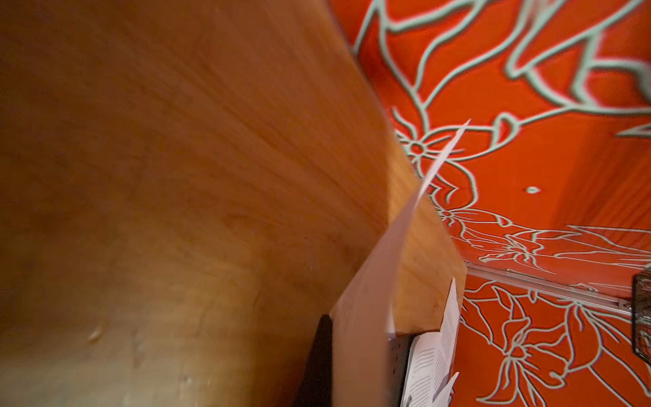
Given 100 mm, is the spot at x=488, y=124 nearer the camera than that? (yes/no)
No.
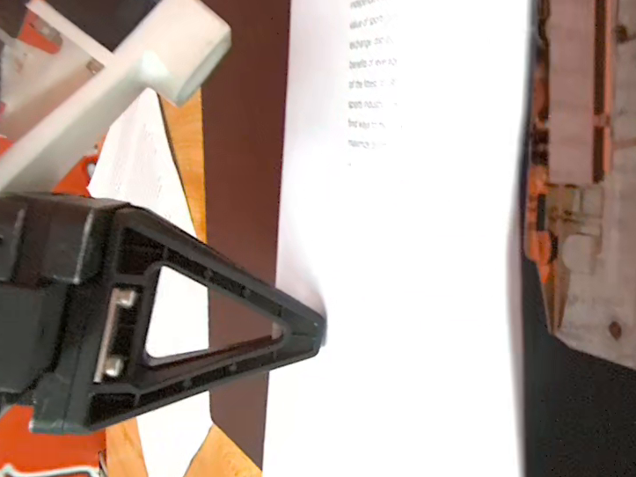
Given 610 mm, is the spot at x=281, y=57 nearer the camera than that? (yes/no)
Yes.
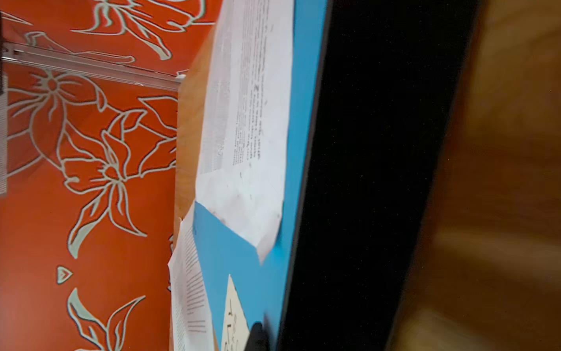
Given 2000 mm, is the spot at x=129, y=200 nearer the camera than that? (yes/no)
Yes.
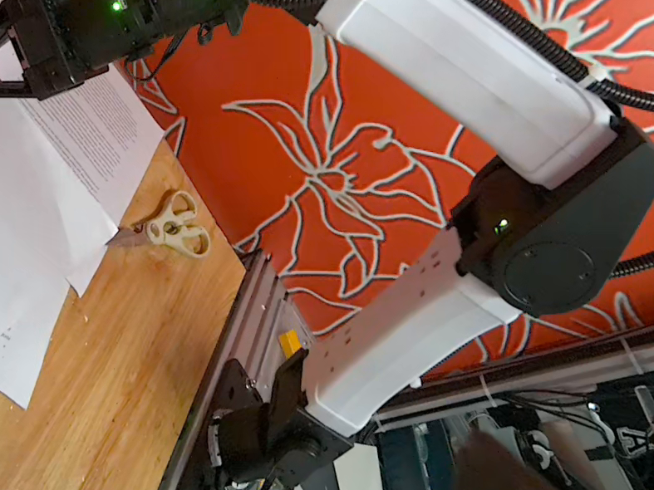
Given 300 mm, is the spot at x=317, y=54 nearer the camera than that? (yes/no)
No.
